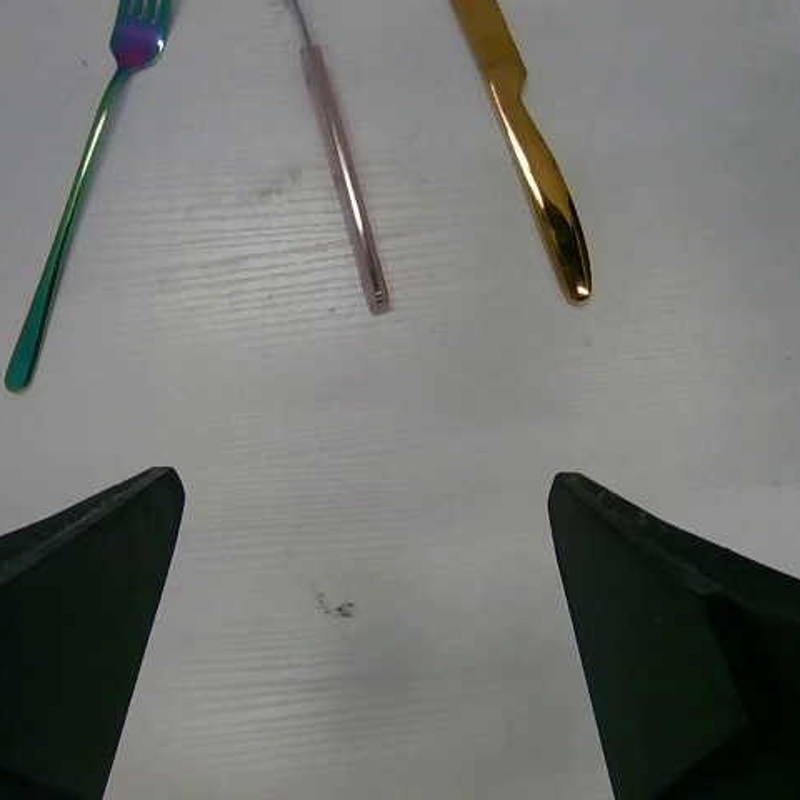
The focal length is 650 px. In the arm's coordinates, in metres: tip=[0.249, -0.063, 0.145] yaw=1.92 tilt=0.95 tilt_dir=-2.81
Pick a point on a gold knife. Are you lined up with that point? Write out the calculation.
Gold knife: pixel (537, 167)
Where the gripper would land, going straight down: (370, 470)
Offset right in the picture: about 0.072 m
Offset up in the picture: about 0.131 m
Picture right, in the arm's axes = (cos(yaw), sin(yaw)) = (cos(1.92), sin(1.92)) = (-0.342, 0.940)
Picture up, in the arm's axes = (-sin(yaw), cos(yaw)) = (-0.940, -0.342)
Move = offset right * picture right + offset up * picture up = 0.072 * (-0.342, 0.940) + 0.131 * (-0.940, -0.342) = (-0.148, 0.023) m
New position = tip + move = (0.249, -0.063) + (-0.148, 0.023) = (0.101, -0.040) m
Distance to move = sqrt((-0.148)^2 + 0.023^2) = 0.150 m
Lined up (within 0.02 m)? 0.150 >= 0.02, so no
